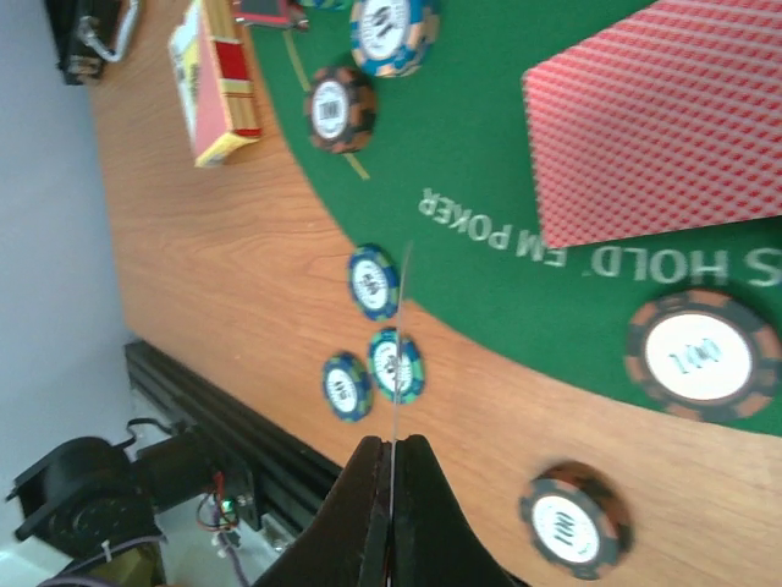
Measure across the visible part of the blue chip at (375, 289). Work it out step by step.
Real size ≈ 3.8 cm
Edge pixels: (365, 246), (383, 320)
Size in pixels = √((383 − 365)² + (320 − 246)²) = 76 px
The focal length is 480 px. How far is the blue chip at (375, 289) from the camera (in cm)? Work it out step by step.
Distance from the camera = focal length × real size ÷ size in pixels = 480 × 3.8 ÷ 76 = 24.0 cm
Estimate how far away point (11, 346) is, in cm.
59.7
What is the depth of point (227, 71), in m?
0.29
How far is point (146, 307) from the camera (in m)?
0.56
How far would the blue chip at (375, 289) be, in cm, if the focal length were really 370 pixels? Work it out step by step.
Distance from the camera = focal length × real size ÷ size in pixels = 370 × 3.8 ÷ 76 = 18.5 cm
